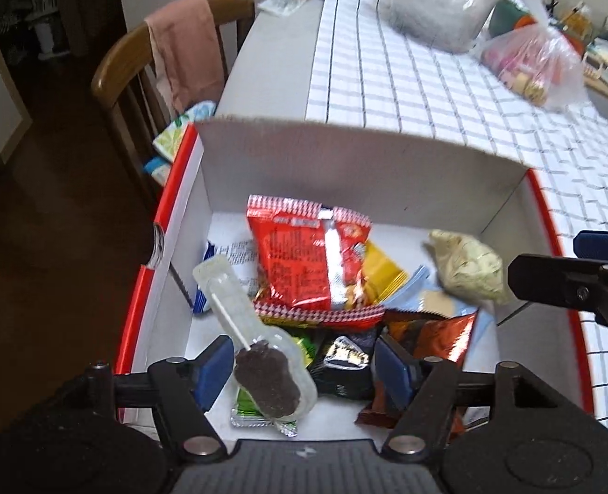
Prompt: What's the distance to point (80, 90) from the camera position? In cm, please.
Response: The camera is 163.5 cm from point (80, 90).

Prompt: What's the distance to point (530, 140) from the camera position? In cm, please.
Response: The camera is 44.0 cm from point (530, 140).

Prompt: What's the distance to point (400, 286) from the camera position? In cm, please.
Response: The camera is 28.6 cm from point (400, 286).

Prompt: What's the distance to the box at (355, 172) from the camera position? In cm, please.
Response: The camera is 27.5 cm from the box at (355, 172).

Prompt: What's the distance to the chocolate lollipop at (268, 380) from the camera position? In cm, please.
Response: The camera is 21.0 cm from the chocolate lollipop at (268, 380).

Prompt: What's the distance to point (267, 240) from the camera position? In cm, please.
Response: The camera is 23.3 cm from point (267, 240).

